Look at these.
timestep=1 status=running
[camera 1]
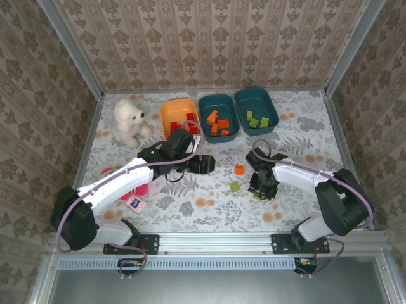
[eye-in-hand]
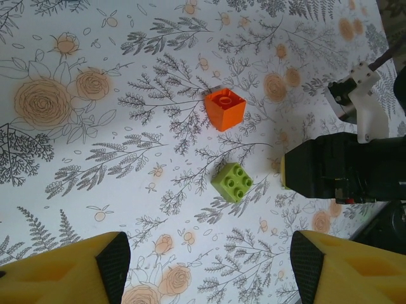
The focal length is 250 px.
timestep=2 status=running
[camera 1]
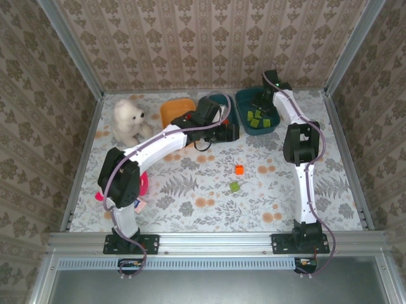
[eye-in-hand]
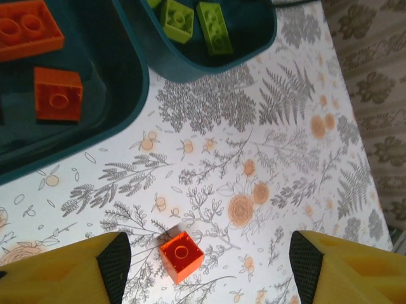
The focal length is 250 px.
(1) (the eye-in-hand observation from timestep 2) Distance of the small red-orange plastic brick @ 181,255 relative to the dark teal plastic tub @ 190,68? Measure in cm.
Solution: about 17.4cm
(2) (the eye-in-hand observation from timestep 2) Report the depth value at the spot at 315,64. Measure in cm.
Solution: about 43.9cm
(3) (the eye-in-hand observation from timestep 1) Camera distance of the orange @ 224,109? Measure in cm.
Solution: about 24.6cm
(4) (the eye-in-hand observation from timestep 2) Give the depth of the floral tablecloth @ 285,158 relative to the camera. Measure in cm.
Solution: about 36.6cm
